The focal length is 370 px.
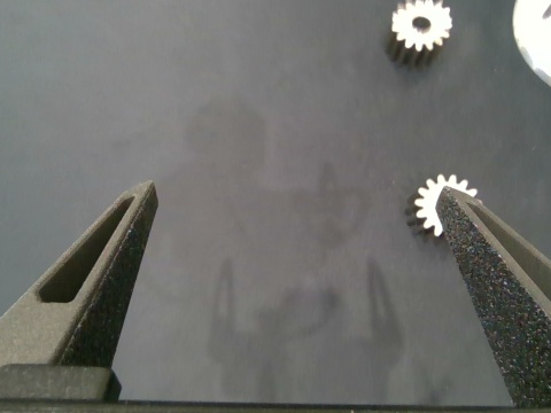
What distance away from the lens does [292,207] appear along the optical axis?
0.274 metres

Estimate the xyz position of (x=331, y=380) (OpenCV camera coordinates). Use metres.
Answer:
(0.037, 0.117, 0.250)

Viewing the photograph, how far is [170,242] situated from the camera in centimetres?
27.2

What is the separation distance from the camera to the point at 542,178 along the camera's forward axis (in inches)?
10.70

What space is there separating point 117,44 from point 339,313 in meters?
0.278

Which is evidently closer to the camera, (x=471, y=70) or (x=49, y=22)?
(x=471, y=70)

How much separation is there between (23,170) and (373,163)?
27.2 cm

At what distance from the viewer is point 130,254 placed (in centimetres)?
9.8

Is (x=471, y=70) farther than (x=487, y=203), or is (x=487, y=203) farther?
(x=471, y=70)

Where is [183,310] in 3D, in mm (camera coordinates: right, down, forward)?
(-66, 74, 262)

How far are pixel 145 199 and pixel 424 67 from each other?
0.860ft

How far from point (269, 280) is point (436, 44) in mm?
209

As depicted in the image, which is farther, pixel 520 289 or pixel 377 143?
pixel 377 143

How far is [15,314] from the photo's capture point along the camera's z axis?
7.1 cm

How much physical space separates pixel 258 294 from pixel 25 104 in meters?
0.245

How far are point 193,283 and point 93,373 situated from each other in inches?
8.19

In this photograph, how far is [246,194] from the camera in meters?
0.277

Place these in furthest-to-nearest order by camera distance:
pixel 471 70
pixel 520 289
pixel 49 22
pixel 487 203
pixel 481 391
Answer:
pixel 49 22
pixel 471 70
pixel 487 203
pixel 481 391
pixel 520 289

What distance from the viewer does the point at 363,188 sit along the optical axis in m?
0.275

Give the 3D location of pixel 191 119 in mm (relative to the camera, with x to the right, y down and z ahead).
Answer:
(-66, -68, 291)

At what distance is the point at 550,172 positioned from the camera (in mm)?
272

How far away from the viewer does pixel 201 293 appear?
26.4 centimetres

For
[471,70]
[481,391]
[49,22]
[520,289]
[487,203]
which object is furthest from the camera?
[49,22]
